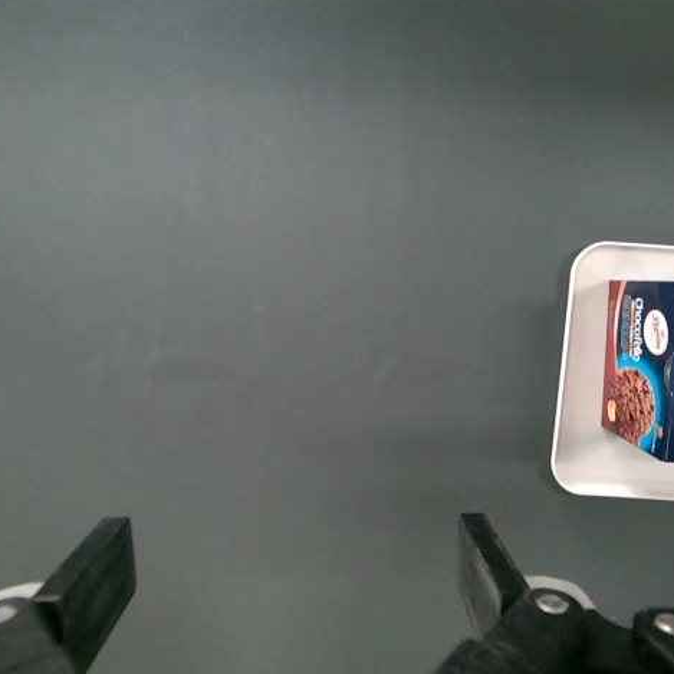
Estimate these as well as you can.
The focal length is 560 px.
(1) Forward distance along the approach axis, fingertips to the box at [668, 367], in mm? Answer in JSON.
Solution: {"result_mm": 297}
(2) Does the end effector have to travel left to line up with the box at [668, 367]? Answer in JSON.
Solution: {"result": false}
